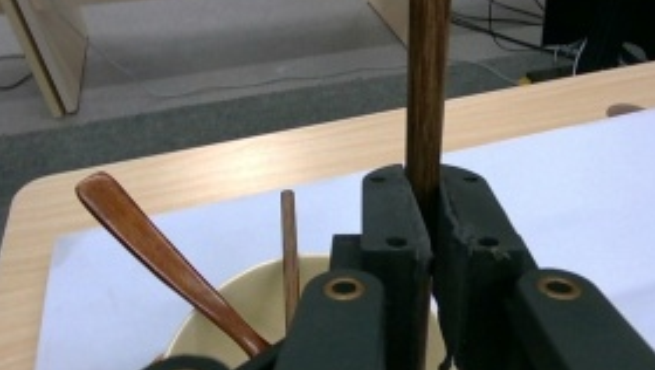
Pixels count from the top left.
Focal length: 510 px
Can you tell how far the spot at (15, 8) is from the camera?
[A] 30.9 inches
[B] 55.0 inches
B
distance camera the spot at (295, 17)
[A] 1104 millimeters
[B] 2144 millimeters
B
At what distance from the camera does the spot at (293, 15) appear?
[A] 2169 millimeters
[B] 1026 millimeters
A
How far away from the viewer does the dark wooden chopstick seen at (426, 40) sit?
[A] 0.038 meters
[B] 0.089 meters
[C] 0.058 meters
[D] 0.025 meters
B
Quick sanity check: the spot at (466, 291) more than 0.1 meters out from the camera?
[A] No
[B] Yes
A
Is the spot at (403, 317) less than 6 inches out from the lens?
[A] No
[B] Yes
B
